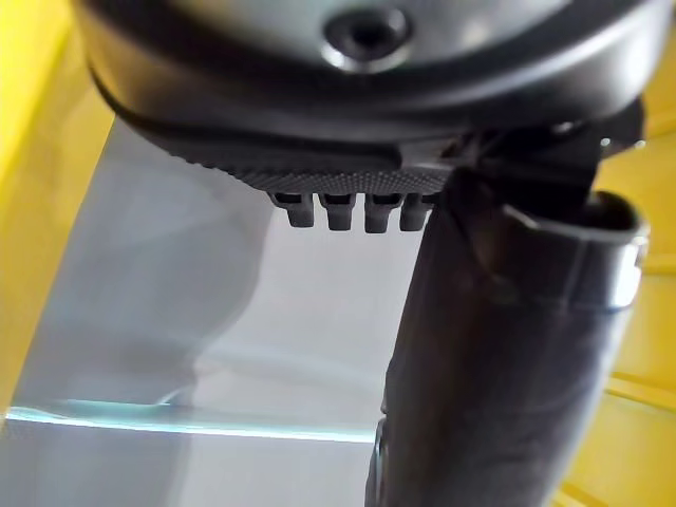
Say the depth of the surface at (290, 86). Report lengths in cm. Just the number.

4.4

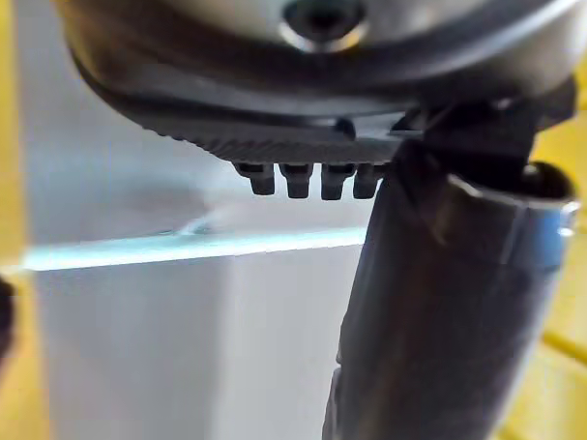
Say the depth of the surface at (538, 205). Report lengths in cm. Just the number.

4.1

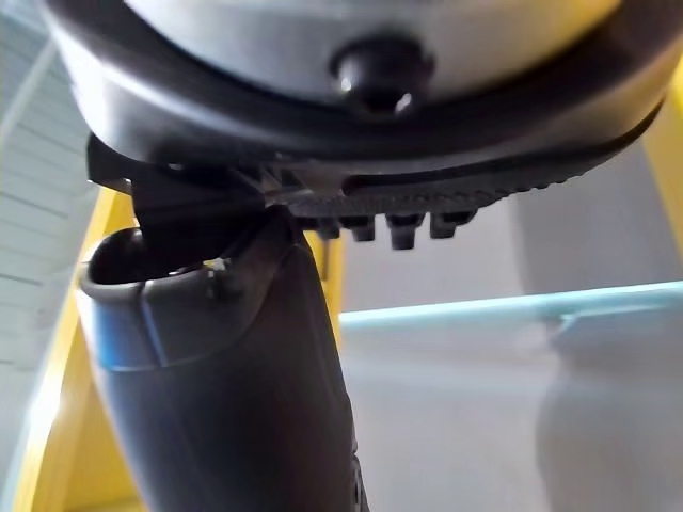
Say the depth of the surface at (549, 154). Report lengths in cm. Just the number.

6.5

